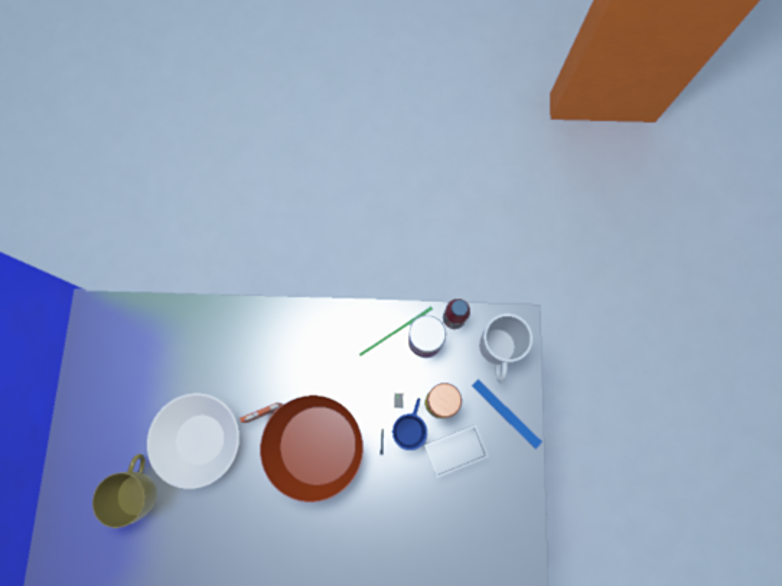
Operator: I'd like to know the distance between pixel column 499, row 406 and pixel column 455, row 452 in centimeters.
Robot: 13
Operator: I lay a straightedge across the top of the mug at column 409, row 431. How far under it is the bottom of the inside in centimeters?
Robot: 6
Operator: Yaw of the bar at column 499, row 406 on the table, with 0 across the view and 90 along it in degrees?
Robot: 45
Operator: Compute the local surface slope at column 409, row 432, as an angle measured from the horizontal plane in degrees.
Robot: 0
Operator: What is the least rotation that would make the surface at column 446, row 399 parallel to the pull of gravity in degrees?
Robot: 90
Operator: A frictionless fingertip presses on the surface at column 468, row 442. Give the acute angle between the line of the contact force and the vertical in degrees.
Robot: 1
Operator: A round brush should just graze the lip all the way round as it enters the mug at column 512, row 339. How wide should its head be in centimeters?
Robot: 8
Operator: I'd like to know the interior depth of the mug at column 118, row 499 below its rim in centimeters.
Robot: 8
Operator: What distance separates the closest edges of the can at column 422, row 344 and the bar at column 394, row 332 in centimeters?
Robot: 1
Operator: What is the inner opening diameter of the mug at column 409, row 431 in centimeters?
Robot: 6
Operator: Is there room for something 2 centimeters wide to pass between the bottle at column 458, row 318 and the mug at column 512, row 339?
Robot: yes
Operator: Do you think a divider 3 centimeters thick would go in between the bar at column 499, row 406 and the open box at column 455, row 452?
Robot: yes
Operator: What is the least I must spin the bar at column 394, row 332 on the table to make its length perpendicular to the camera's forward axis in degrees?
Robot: 33
